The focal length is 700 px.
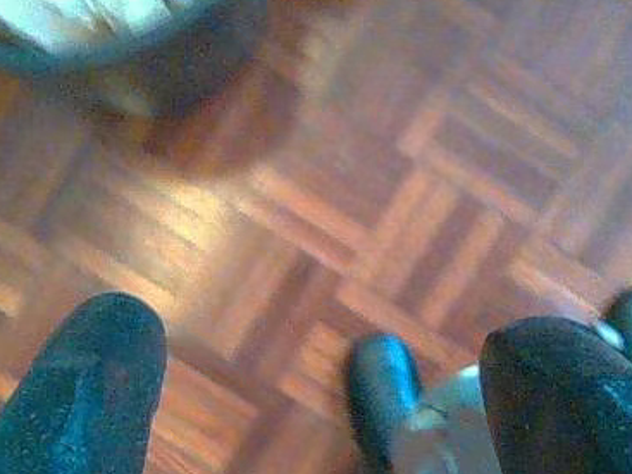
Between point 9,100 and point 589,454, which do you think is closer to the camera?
point 589,454

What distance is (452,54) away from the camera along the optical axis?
66.7 cm

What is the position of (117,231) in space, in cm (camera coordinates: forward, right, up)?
(65.1, -18.8, 0.5)

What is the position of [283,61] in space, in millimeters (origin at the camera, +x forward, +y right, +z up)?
(661, -32, 161)

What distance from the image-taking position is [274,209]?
2.161 ft

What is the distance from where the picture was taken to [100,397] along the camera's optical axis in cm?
6.7

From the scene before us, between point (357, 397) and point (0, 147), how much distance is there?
40.5 cm

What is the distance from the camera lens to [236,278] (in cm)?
65.6

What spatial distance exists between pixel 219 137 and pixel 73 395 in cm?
60.5

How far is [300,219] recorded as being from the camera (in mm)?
660

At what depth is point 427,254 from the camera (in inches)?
26.10

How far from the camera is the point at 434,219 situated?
0.664 m

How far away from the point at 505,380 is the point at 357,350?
0.552 meters

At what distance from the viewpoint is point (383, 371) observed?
0.623 metres

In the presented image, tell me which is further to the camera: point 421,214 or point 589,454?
point 421,214

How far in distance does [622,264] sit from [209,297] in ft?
1.273

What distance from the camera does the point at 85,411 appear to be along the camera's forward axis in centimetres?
6.5

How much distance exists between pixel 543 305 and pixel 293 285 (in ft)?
0.770

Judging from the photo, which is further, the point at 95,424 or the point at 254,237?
the point at 254,237

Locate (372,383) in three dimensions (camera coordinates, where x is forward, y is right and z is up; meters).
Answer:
(0.620, 0.049, -0.131)

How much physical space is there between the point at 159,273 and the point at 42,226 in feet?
0.390
